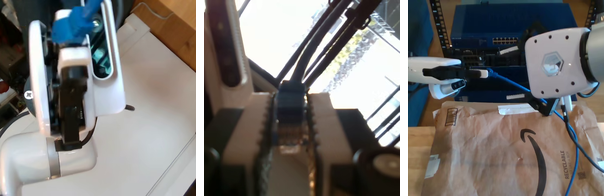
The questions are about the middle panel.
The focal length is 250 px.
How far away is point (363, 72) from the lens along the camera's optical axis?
11.218 feet

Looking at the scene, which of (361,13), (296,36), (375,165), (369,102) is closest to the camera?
(375,165)

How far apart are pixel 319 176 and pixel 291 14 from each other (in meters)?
3.034

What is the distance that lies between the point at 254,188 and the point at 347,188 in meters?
0.026

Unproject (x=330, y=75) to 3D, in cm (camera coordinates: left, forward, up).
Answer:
(-39.2, 345.5, 30.8)

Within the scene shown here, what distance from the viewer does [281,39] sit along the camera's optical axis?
309.3 centimetres

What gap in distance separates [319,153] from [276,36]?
311.7 cm

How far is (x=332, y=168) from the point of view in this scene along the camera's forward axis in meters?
0.072

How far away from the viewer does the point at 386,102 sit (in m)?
3.605

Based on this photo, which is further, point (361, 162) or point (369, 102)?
point (369, 102)

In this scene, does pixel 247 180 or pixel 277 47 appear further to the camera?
pixel 277 47

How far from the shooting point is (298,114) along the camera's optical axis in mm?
111

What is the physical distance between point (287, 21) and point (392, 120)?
211.3cm

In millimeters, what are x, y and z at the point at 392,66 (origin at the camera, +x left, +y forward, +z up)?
(-1192, 3370, 419)

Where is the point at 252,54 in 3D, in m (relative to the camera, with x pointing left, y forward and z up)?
(0.633, 3.161, 0.560)

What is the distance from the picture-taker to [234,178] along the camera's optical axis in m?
0.068

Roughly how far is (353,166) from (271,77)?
122.69 inches

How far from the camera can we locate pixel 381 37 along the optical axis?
322.3 cm

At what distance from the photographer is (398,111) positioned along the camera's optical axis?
3.652m

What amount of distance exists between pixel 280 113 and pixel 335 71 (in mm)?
3368

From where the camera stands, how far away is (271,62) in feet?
10.461

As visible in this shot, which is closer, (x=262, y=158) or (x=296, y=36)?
(x=262, y=158)

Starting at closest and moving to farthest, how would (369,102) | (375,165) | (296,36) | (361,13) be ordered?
1. (375,165)
2. (361,13)
3. (296,36)
4. (369,102)
